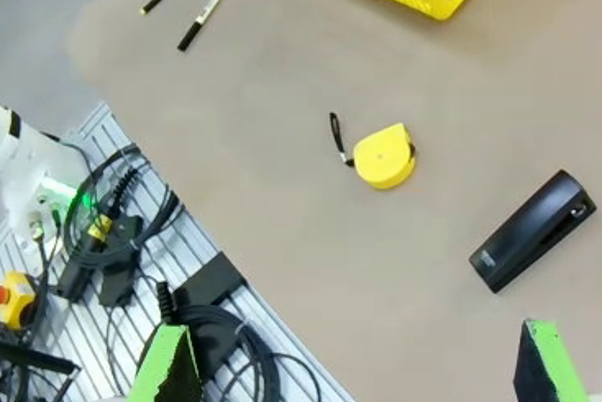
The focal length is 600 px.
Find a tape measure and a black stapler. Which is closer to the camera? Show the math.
Tape measure: at (383, 159), depth ≈ 59.0 cm
Black stapler: at (561, 202), depth ≈ 46.4 cm
Comparison: 46.4 < 59.0
Closer to the camera: black stapler
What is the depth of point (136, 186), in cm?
97.4
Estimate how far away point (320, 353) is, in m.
0.544
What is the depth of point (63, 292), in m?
0.891
